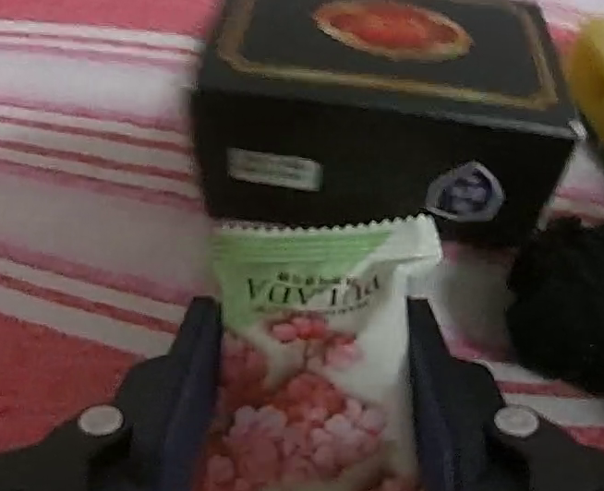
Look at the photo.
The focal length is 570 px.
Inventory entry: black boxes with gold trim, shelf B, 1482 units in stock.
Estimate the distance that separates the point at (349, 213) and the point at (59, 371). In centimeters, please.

8.3 cm

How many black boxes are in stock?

1482 units

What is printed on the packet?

It has pink flowers and some dark lettering printed on it.

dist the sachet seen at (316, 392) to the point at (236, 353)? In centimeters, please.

1.9 cm

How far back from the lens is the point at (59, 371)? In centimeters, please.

13.1 cm

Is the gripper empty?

No, there is a small packet between its fingers.

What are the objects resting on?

They are resting on a striped red, pink and white cloth.

